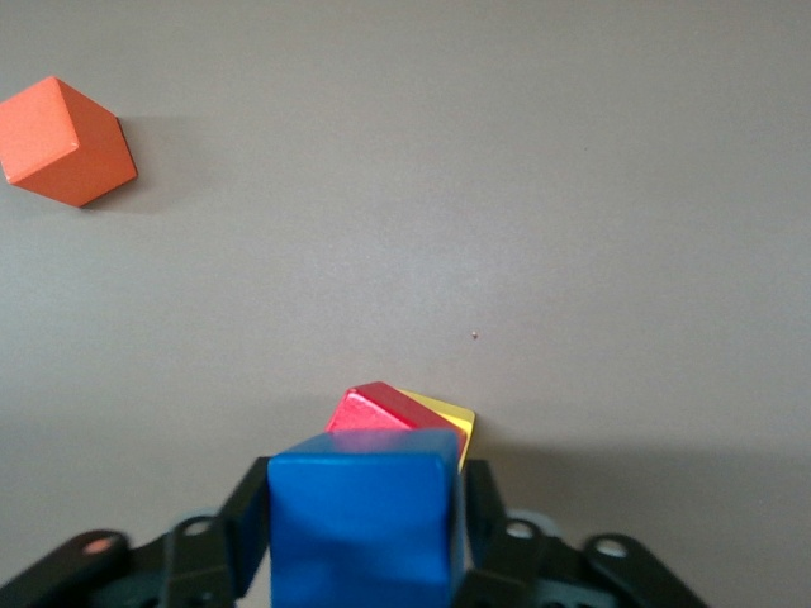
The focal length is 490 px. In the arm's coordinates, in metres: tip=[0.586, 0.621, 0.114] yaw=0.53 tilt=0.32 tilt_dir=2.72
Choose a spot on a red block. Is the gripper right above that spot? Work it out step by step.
Red block: at (375, 411)
Where the gripper would land: (376, 484)
Offset right in the picture ≈ -0.005 m
Offset up in the picture ≈ 0.023 m
Picture right, in the arm's axes = (cos(yaw), sin(yaw)) = (cos(0.53), sin(0.53)) = (0.863, 0.506)
Picture up, in the arm's axes = (-sin(yaw), cos(yaw)) = (-0.506, 0.863)
Move = offset right × picture right + offset up × picture up = -0.005 × (0.863, 0.506) + 0.023 × (-0.506, 0.863) = (-0.016, 0.017) m
Target = tip + move = (0.586, 0.621) + (-0.016, 0.017) = (0.570, 0.638) m
Distance to move = √((-0.016)² + 0.017²) = 0.023 m
Lined up (within 0.02 m)? 0.023 ≥ 0.02, so no
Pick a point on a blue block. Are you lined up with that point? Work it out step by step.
Blue block: at (365, 519)
Where the gripper would land: (376, 484)
Offset right in the picture ≈ 0.005 m, ignoring height (the point only appears left of the landing spot because of the viewpoint)
Offset up in the picture ≈ -0.003 m
Picture right, in the arm's axes = (cos(yaw), sin(yaw)) = (cos(0.53), sin(0.53)) = (0.863, 0.506)
Picture up, in the arm's axes = (-sin(yaw), cos(yaw)) = (-0.506, 0.863)
Move = offset right × picture right + offset up × picture up = 0.005 × (0.863, 0.506) + (-0.003) × (-0.506, 0.863) = (0.006, 0.000) m
Target = tip + move = (0.586, 0.621) + (0.006, 0.000) = (0.592, 0.621) m
Distance to move = √(0.006² + 0.000²) = 0.006 m
Lined up (within 0.02 m)? 0.006 < 0.02, so yes
